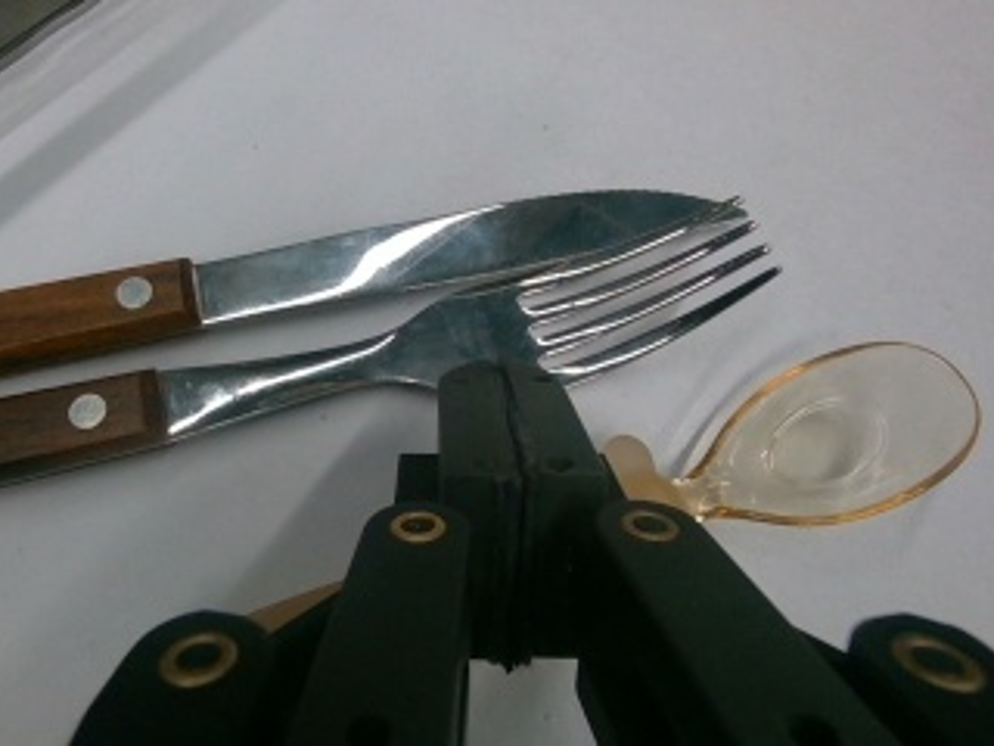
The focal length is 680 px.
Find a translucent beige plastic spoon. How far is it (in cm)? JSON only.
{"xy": [855, 430], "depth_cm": 12.3}
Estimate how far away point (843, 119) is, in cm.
15.1
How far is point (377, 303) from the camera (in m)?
0.126
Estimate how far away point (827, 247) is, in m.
0.138
